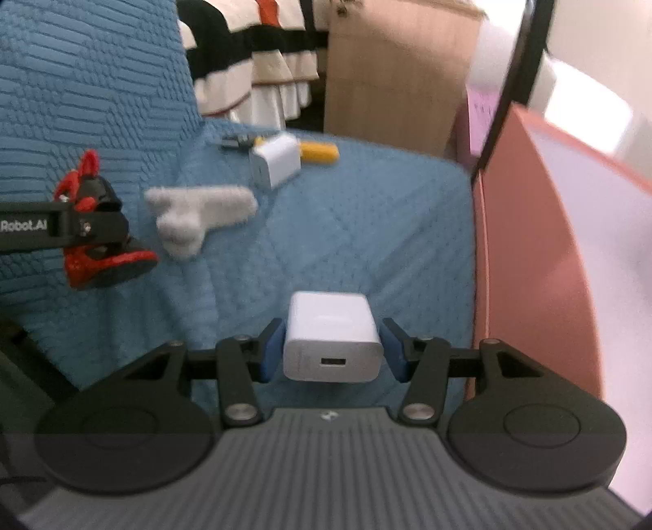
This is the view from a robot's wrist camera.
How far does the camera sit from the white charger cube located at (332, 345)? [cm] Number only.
11.8
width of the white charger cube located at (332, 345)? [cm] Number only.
3.9
